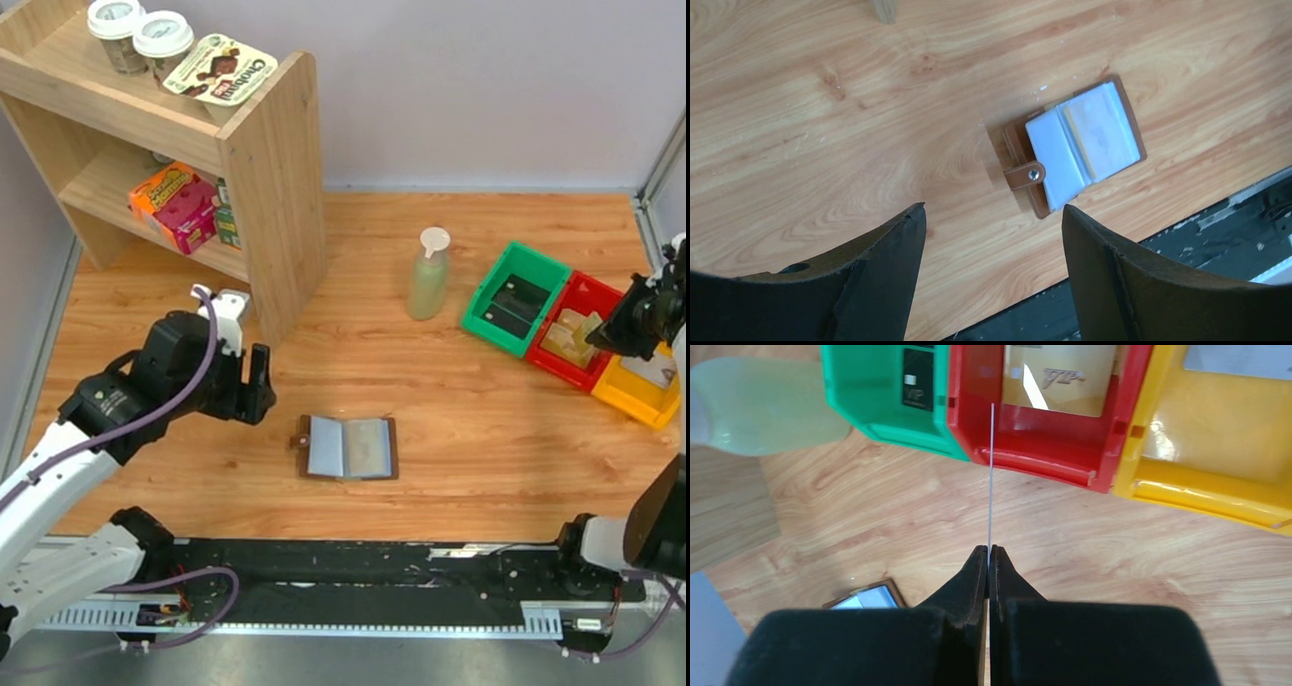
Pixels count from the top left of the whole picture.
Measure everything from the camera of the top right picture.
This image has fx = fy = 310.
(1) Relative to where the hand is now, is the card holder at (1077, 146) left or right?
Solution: Right.
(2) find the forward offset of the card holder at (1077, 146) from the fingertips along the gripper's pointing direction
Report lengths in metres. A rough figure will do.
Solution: 0.15 metres.
